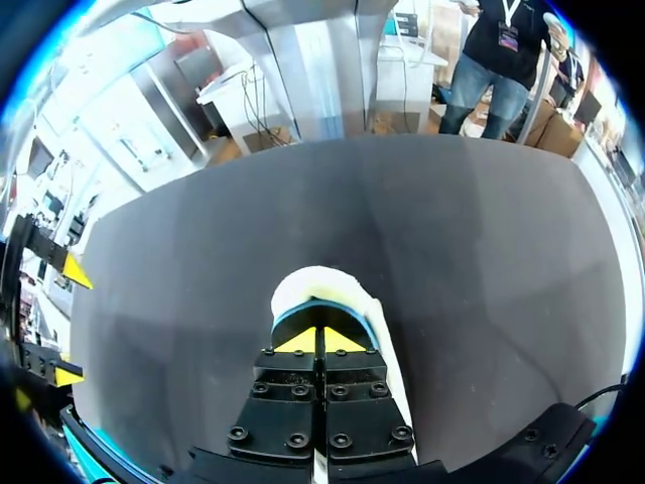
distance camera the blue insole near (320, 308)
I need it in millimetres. Around 99 millimetres.
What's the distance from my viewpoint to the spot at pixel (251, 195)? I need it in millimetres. The camera is 303 millimetres from the spot at pixel (251, 195).
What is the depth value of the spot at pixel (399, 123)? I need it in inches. The depth is 38.4 inches.
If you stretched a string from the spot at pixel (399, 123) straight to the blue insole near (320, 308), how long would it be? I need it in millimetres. My estimate is 1205 millimetres.
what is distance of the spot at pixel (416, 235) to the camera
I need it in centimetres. Roughly 23.1 centimetres from the viewpoint.
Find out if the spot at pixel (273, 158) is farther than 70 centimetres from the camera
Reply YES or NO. NO
